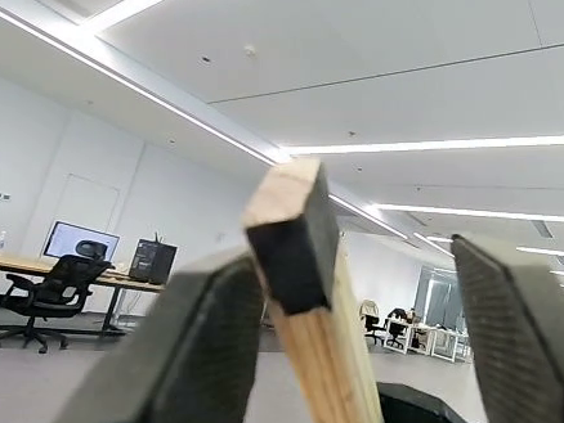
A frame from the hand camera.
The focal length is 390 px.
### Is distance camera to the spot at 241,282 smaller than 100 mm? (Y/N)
Y

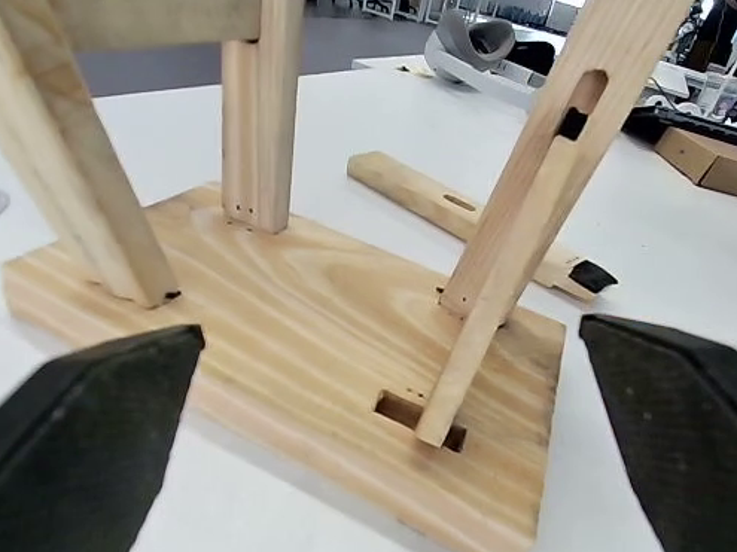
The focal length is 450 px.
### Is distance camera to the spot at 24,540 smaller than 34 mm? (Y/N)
N

